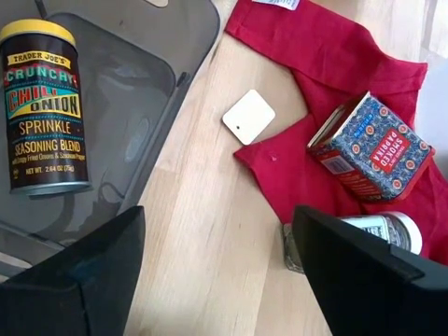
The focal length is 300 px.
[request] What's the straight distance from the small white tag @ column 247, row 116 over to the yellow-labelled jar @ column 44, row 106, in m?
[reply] I'd say 0.175 metres.
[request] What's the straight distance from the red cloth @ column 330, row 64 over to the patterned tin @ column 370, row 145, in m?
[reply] I'd say 0.097 metres.
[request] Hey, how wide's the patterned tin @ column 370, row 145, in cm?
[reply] About 8.9 centimetres.
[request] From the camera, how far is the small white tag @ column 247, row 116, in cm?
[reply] 28.4 centimetres.
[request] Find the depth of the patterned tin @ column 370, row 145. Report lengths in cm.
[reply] Close to 25.6 centimetres.
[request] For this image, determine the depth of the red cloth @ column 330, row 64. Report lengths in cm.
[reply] I'd say 30.3 centimetres.
